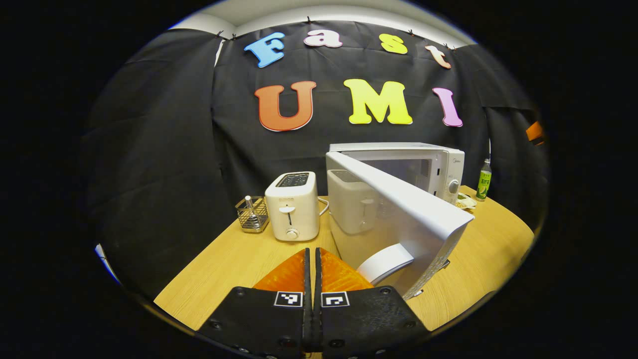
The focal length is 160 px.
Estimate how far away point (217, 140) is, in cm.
67.7
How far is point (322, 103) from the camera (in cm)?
70.4
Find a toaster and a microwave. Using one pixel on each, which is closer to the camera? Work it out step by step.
Toaster: pixel (291, 192), depth ≈ 36.7 cm
Microwave: pixel (397, 220), depth ≈ 11.2 cm
Compare the depths: 11.2 < 36.7
Answer: microwave
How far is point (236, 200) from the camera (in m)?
0.81
